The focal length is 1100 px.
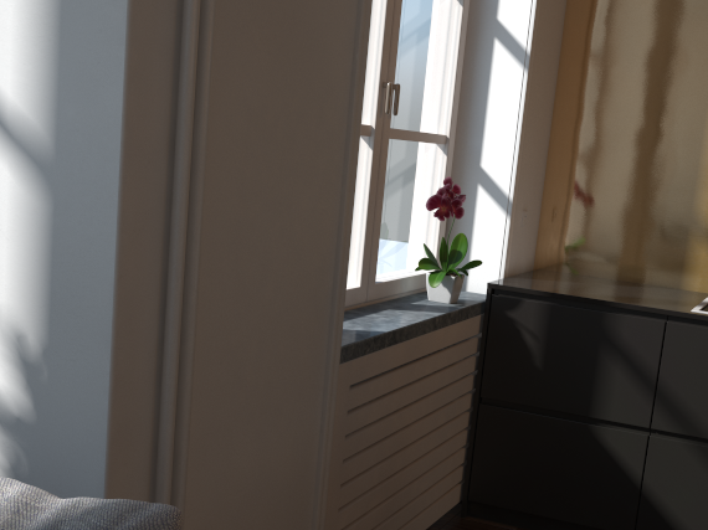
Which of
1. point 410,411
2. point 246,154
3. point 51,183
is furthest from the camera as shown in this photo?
point 410,411

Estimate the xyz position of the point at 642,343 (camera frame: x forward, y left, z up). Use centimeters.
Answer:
(369, -99, -27)

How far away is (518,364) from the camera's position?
388 cm

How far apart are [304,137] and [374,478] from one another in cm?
114

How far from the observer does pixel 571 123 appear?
4.46 m

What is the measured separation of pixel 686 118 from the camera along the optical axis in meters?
4.27

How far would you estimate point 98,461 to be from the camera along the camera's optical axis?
2002 mm

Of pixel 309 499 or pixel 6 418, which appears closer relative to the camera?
pixel 6 418

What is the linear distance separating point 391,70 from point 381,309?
0.75m

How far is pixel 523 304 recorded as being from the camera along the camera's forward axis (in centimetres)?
386

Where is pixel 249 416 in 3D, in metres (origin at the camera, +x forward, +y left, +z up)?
(2.46, 0.23, -0.34)

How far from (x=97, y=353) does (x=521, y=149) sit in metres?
2.44

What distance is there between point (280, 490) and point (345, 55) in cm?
105

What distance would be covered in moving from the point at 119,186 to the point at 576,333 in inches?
87.4

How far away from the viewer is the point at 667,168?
4305 millimetres

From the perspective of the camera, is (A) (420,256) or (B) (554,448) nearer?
(B) (554,448)

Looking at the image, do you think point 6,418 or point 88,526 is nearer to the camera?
point 88,526

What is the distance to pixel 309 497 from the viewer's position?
281 centimetres

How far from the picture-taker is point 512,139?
161 inches

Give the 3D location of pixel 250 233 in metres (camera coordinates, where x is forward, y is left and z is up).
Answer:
(2.36, 0.22, 0.06)

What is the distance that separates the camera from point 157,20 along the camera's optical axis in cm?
198

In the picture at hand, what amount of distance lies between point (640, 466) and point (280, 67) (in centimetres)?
208

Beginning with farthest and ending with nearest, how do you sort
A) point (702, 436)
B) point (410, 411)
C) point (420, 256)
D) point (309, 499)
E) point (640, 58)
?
point (420, 256), point (640, 58), point (702, 436), point (410, 411), point (309, 499)
